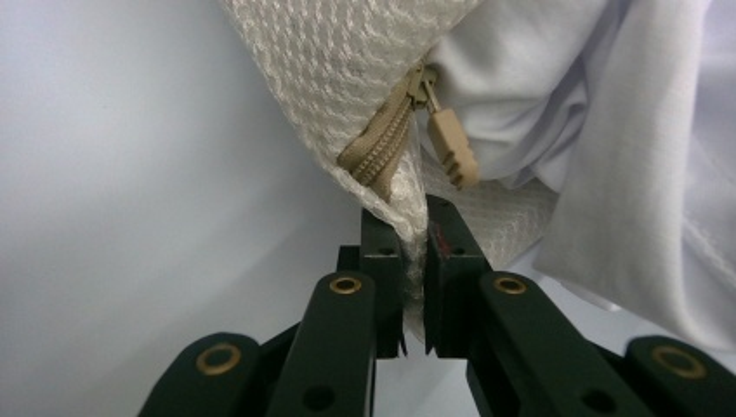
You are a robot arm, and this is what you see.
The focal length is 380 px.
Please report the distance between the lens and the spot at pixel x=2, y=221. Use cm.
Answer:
approx. 11.6 centimeters
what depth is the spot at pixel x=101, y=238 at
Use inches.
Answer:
approx. 4.7 inches
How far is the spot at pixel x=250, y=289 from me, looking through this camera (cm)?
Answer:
approx. 12.4 centimeters
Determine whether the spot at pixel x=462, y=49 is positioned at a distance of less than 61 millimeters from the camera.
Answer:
no
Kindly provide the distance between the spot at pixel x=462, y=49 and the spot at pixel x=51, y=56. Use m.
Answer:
approx. 0.138 meters
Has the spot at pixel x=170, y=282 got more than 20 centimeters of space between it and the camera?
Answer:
no
